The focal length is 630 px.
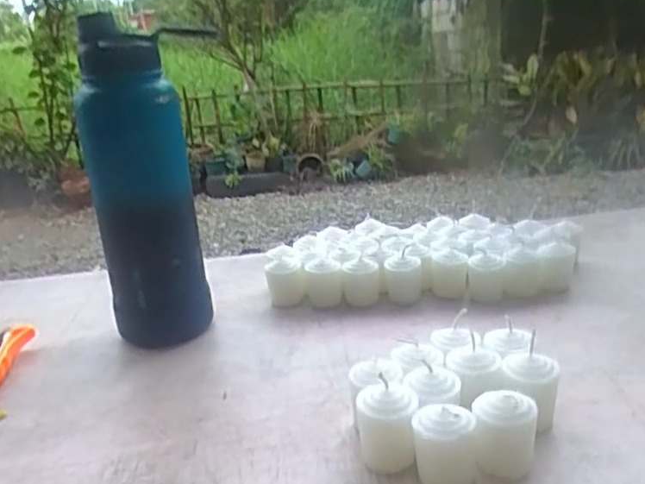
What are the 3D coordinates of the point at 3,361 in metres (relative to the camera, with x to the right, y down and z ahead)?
(-0.287, 0.107, 0.568)

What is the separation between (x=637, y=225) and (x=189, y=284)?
609 mm

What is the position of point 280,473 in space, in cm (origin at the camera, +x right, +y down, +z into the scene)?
(-2.7, 14.7, 39.8)

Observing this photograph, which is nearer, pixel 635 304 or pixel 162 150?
pixel 162 150

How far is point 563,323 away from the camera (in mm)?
578

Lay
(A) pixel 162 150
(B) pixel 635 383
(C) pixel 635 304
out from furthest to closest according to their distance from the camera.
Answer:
(C) pixel 635 304, (A) pixel 162 150, (B) pixel 635 383

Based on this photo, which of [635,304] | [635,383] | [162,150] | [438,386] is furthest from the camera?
[635,304]

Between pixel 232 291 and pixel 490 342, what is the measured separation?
1.129 feet

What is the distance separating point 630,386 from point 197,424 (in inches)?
12.69

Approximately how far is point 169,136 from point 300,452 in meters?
0.285

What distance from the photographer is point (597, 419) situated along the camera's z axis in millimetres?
431

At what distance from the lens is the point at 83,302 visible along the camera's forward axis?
733 mm

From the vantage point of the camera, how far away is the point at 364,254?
26.22 inches

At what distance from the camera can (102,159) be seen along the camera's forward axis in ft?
1.841

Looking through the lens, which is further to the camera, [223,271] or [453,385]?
[223,271]

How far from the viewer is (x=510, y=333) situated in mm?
473

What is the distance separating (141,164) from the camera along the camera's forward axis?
1.807 feet

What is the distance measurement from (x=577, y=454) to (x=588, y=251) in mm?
393

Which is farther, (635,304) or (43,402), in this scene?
(635,304)

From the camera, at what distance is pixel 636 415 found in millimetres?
433

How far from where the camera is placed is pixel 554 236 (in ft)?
2.232

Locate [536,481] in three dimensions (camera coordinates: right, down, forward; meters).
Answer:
(0.130, 0.146, 0.378)

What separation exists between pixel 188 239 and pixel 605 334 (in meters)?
0.384
